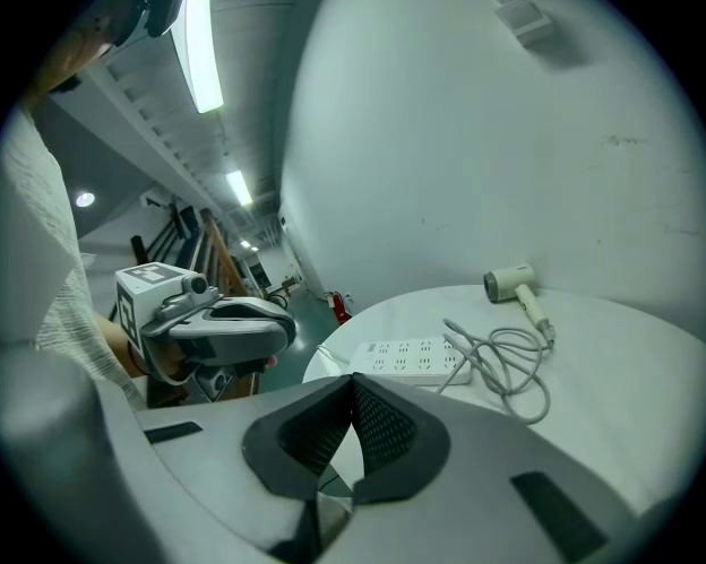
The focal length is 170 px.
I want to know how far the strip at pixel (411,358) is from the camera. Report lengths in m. Approximately 0.27 m.
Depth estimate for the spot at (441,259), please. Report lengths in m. Approximately 0.57 m.
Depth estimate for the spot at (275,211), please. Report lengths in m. Approximately 3.53 m.
